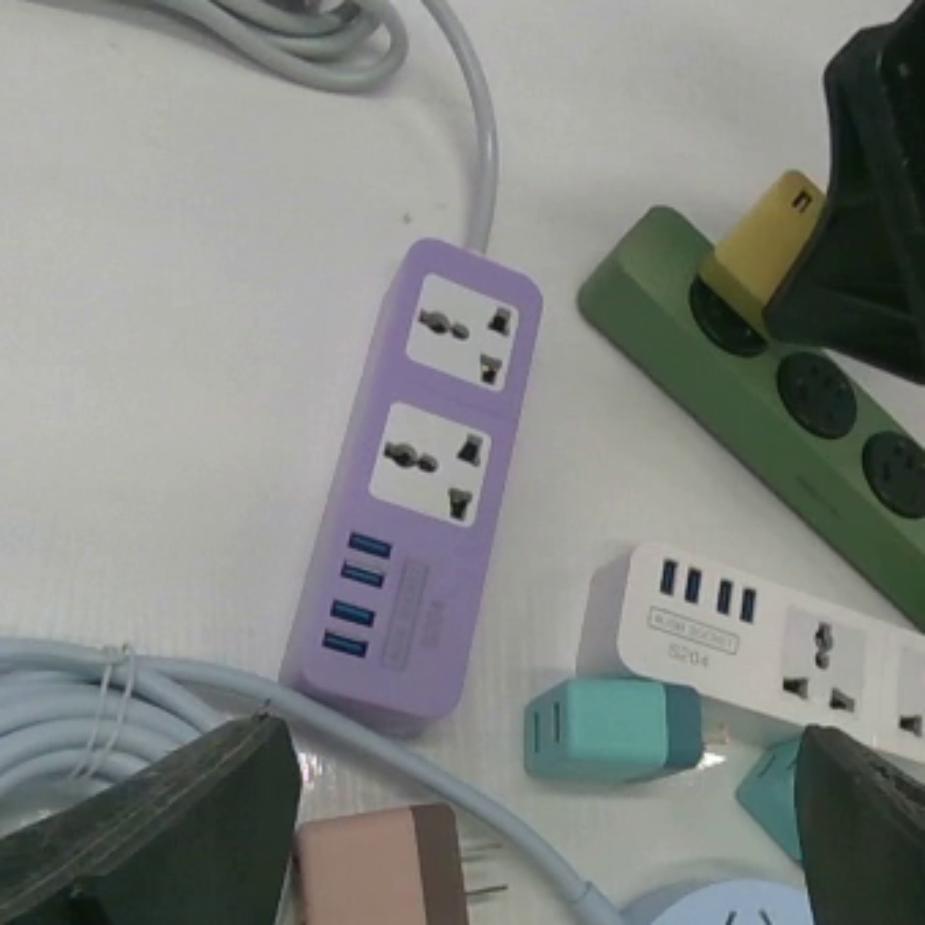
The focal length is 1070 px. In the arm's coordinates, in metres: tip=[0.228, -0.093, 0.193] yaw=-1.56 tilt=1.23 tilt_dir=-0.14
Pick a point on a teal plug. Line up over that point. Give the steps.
Teal plug: at (593, 732)
Spot straight below the gripper: (322, 843)
Error right in the image ≈ 0.074 m
Error up in the image ≈ 0.035 m
Image right, in the arm's axes = (cos(yaw), sin(yaw)) = (cos(-1.56), sin(-1.56)) = (0.011, -1.000)
Image up, in the arm's axes = (-sin(yaw), cos(yaw)) = (1.000, 0.011)
Move = error right × image right + error up × image up = 0.074 × (0.011, -1.000) + 0.035 × (1.000, 0.011) = (0.036, -0.074) m
Target = tip + move = (0.228, -0.093) + (0.036, -0.074) = (0.264, -0.167) m
Length of the move = √(0.036² + (-0.074)²) = 0.082 m
Already lined up (within 0.02 m)? 0.082 ≥ 0.02, so no
